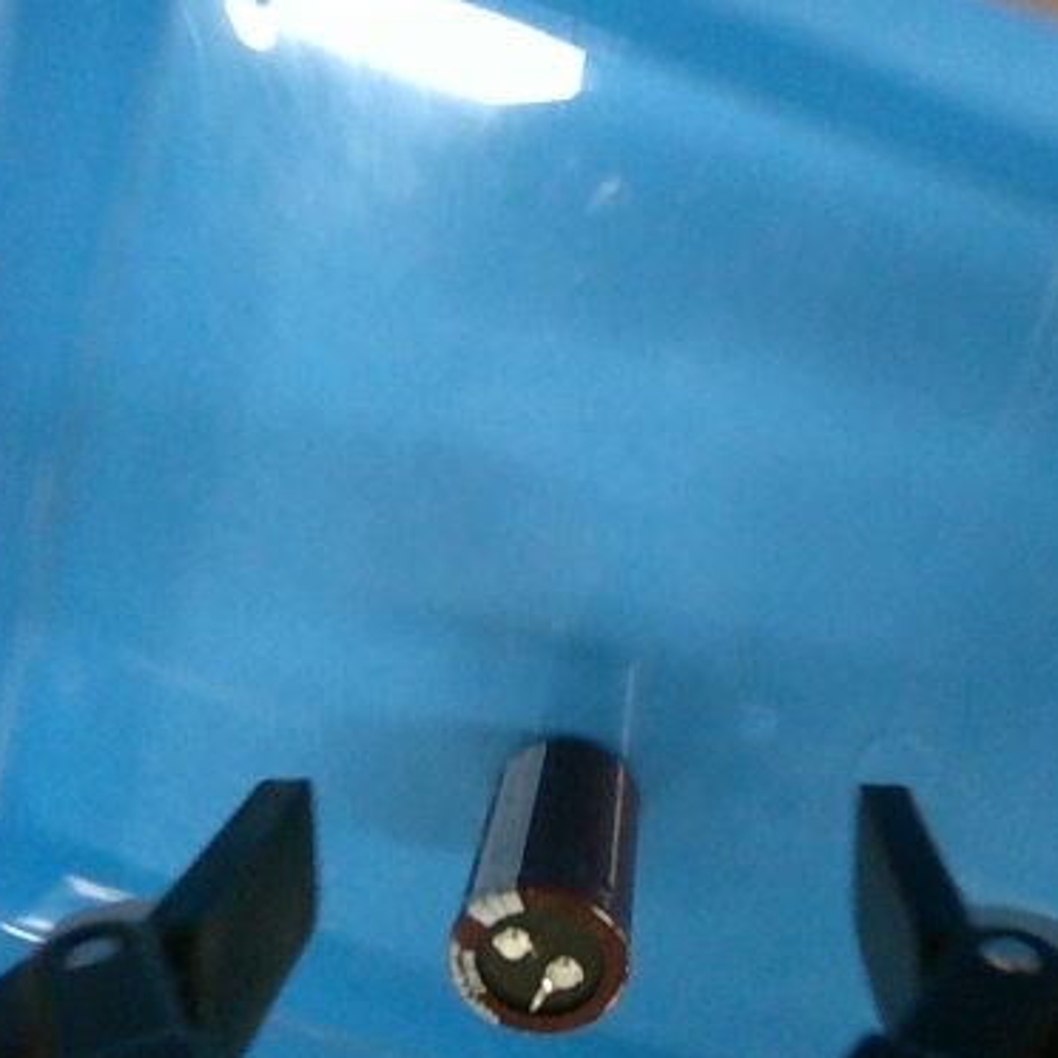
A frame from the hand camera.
Report the longest visible dimension of the capacitor at pixel (538,957). 0.051 m.
How broad is the capacitor at pixel (538,957)? 0.028 m.
